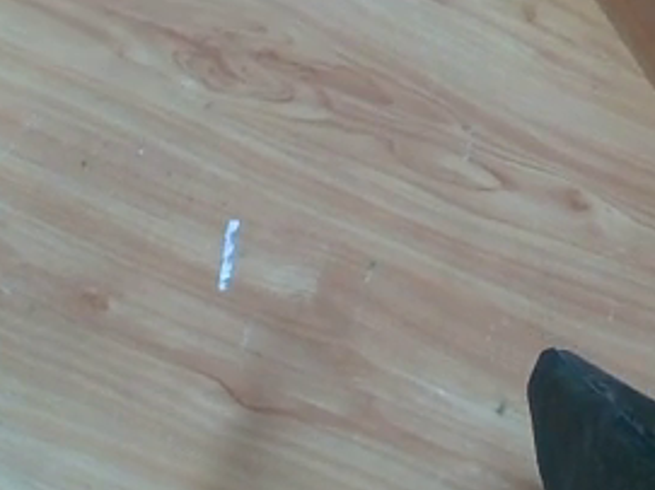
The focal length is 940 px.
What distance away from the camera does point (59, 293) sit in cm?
30.5

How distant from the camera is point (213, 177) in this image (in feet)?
1.09

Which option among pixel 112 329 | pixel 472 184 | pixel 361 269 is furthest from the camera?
pixel 472 184

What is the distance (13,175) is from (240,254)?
0.08 meters

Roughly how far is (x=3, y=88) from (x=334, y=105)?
0.393 ft

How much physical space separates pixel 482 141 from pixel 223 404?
14.3 centimetres

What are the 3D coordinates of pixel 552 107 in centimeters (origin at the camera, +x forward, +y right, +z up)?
(37.6, 8.9, 5.4)

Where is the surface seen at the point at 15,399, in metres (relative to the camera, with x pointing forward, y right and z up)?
(0.290, -0.098, -0.049)

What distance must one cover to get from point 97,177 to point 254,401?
0.09 m

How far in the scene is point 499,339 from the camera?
0.34 m

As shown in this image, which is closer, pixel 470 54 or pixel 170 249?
pixel 170 249

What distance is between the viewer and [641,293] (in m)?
0.35

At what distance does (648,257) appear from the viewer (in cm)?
36.1

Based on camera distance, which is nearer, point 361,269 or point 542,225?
point 361,269

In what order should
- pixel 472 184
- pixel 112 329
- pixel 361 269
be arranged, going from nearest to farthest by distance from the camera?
pixel 112 329
pixel 361 269
pixel 472 184

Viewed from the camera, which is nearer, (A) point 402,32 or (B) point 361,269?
(B) point 361,269

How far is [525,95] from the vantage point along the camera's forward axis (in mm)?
375

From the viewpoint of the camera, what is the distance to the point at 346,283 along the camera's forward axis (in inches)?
12.97

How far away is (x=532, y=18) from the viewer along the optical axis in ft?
1.28

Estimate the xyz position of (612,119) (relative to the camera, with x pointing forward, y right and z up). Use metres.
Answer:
(0.380, 0.114, 0.050)

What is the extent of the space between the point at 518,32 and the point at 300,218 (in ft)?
0.42

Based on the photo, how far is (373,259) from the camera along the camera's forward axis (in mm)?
335

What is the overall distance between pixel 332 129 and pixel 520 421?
125 mm
